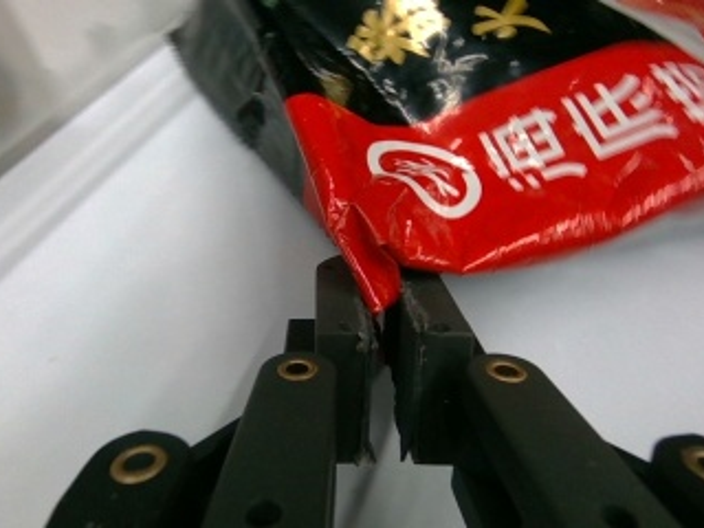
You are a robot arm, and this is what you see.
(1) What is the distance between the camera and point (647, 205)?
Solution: Approximately 4.2 inches
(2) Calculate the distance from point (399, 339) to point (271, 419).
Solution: Approximately 1.3 inches
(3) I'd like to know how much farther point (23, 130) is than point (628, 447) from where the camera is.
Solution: Approximately 1.1 inches
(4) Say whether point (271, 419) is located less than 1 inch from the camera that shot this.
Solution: No
